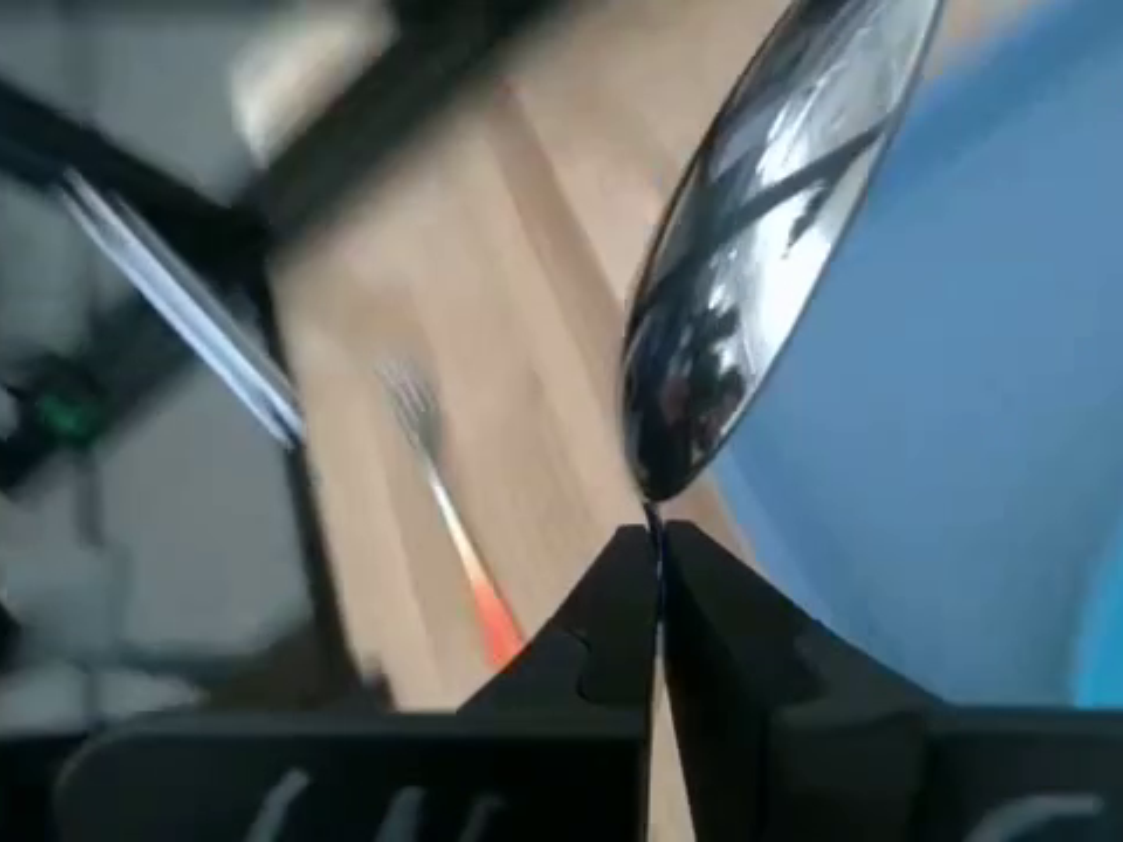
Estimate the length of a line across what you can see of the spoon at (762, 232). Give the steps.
Real size ≈ 2.0 cm
Opposite edges: (679, 189), (824, 265)
Apparent size = sqrt((824 - 679)^2 + (265 - 189)^2) = 164 px
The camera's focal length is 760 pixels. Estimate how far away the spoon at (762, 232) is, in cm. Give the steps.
Depth = focal length * real size / apparent size = 760 * 2.0 / 164 = 9.3 cm
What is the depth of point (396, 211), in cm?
43.7
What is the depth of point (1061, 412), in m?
0.227
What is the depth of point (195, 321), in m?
0.390
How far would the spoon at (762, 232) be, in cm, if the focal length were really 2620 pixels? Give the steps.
Depth = focal length * real size / apparent size = 2620 * 2.0 / 164 = 32.0 cm
